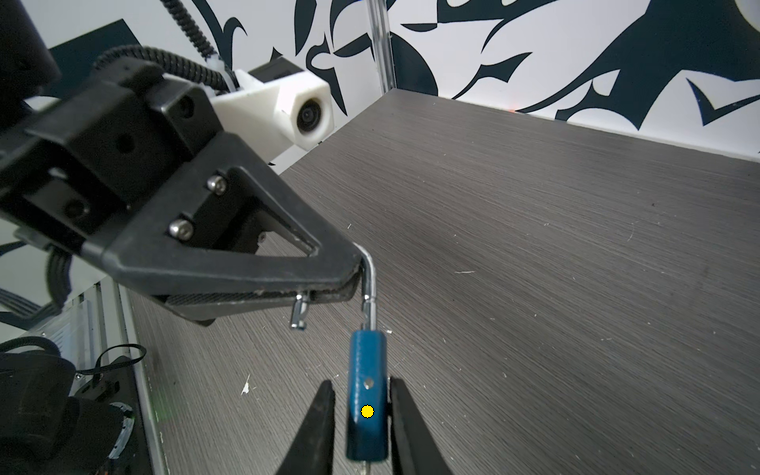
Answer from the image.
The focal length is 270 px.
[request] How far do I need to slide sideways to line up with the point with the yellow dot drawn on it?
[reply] right by 0.2 cm
